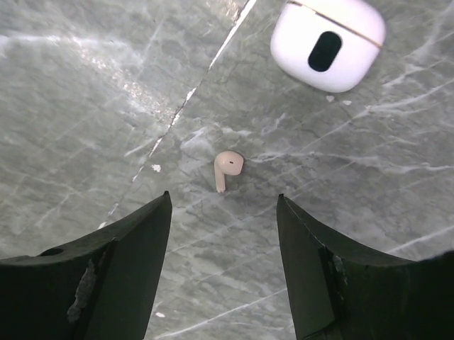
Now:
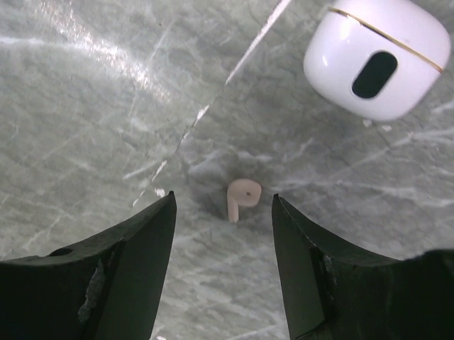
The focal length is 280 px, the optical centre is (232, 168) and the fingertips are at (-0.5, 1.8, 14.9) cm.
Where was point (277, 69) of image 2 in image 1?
[250, 54]
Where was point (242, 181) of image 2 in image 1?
[226, 153]
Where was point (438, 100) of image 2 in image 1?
[388, 76]
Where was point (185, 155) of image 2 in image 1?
[177, 132]
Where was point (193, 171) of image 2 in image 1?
[184, 146]
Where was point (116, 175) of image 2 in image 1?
[118, 153]
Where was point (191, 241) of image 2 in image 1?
[184, 213]
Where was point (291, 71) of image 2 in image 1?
[262, 56]
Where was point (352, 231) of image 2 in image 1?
[327, 199]
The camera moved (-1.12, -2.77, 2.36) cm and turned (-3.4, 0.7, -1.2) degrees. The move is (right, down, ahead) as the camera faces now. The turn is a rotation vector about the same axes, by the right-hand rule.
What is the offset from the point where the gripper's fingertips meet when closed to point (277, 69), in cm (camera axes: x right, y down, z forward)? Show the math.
In image 1: (250, 54)
Lens distortion: small
Without the rotation = (250, 54) rotated by (3.4, -0.7, 1.2) degrees = (250, 35)
Parallax in y = 35 - 69 = -34 px
Pixels from centre = 35 - 168 = -133 px
Depth = (focal length * move down - pixels from centre * move ahead) / parallax = (280 * (-2.77) - (-133) * 2.36) / (-34) = (-775.6 - (-313.88)) / (-34) = -461.72 / (-34) = 13.6 cm
Right of the camera = (x - centre x) * depth / focal length = (277 - 232) * 13.6 / 280 = 2.2 cm
Down from the camera = (y - centre y) * depth / focal length = (69 - 168) * 13.6 / 280 = -4.8 cm
Offset = (right, down, depth) - fingertips = (2.2, -4.8, 13.6) - (-0.5, 1.8, 14.9) = (2.7, -6.6, -1.3) cm
Is that point where the fingertips would close? no
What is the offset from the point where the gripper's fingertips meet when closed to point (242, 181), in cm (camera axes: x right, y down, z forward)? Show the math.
In image 1: (226, 153)
Lens distortion: small
Without the rotation = (226, 153) rotated by (3.4, -0.7, 1.2) degrees = (223, 136)
Parallax in y = 136 - 181 = -45 px
Pixels from centre = 136 - 168 = -32 px
Depth = (focal length * move down - pixels from centre * move ahead) / parallax = (280 * (-2.77) - (-32) * 2.36) / (-45) = (-775.6 - (-75.52)) / (-45) = -700.08 / (-45) = 15.6 cm
Right of the camera = (x - centre x) * depth / focal length = (242 - 232) * 15.6 / 280 = 0.6 cm
Down from the camera = (y - centre y) * depth / focal length = (181 - 168) * 15.6 / 280 = 0.7 cm
Offset = (right, down, depth) - fingertips = (0.6, 0.7, 15.6) - (-0.5, 1.8, 14.9) = (1.1, -1.1, 0.7) cm
Is that point where the fingertips would close? maybe
